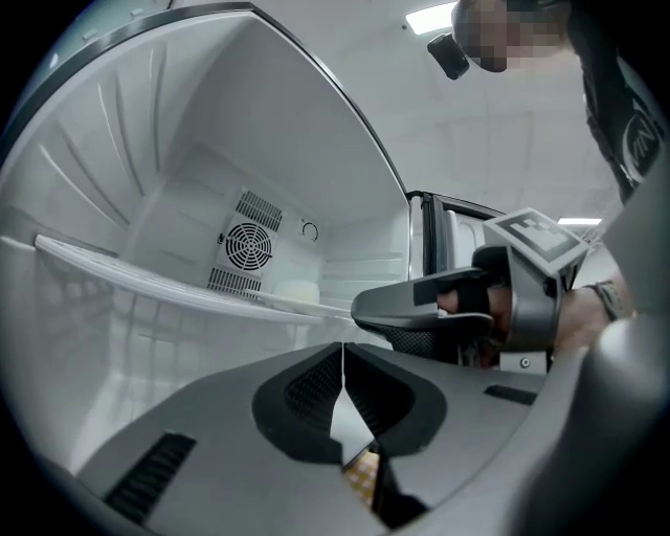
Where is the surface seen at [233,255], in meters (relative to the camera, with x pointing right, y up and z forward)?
(-0.168, 0.019, 0.231)

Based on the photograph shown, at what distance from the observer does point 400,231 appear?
11.03 inches

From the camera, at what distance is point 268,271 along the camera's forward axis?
0.28 m

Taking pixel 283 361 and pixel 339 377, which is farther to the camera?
pixel 339 377

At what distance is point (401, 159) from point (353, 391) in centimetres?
32.1

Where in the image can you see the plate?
(283,300)

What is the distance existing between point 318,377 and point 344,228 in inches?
12.96

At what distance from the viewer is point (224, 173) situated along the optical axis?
21.2 centimetres

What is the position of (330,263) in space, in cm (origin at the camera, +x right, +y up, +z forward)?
(-1.6, 1.0, 36.1)

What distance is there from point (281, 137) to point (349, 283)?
0.902 ft

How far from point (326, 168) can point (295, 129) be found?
0.08m

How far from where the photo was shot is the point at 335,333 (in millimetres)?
293

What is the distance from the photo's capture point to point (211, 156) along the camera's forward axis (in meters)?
0.19

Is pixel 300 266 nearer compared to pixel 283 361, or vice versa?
pixel 283 361

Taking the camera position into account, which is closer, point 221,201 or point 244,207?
point 221,201

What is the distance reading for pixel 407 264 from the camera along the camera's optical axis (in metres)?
0.26

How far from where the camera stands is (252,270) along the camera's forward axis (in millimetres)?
255

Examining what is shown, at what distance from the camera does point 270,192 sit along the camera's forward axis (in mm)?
280
